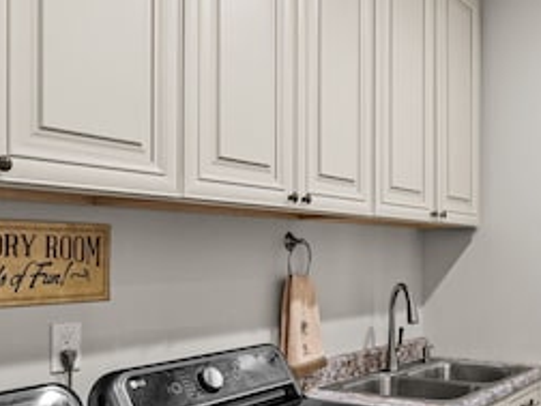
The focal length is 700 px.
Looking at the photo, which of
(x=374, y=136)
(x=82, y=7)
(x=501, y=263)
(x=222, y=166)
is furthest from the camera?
(x=501, y=263)

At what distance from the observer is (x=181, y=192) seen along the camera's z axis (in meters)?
1.59

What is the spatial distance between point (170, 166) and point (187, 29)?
30 cm

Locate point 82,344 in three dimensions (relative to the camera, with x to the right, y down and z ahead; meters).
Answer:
(-0.44, 0.34, 1.76)

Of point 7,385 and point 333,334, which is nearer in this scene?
point 7,385

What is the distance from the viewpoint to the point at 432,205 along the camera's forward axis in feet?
8.41

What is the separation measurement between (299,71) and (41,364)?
969 mm

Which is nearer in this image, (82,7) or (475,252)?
(82,7)

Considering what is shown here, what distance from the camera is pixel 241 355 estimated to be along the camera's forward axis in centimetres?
195

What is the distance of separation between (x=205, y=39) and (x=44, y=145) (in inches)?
18.9

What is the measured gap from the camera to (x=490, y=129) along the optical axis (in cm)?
297

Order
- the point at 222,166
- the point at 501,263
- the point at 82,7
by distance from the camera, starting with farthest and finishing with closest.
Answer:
the point at 501,263
the point at 222,166
the point at 82,7

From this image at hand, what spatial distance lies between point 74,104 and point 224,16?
0.48m

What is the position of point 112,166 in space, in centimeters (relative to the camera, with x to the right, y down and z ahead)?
(-30, -7, 146)

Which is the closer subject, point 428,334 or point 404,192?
point 404,192

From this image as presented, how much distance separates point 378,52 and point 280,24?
51 centimetres

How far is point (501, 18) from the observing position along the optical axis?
298 cm

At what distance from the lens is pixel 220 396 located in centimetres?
180

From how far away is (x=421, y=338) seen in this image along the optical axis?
9.86ft

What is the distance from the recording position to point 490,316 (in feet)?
9.47

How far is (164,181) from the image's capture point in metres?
1.56

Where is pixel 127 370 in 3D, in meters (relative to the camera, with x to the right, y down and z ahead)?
(-0.32, 0.39, 1.65)

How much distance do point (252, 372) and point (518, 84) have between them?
1.75 metres
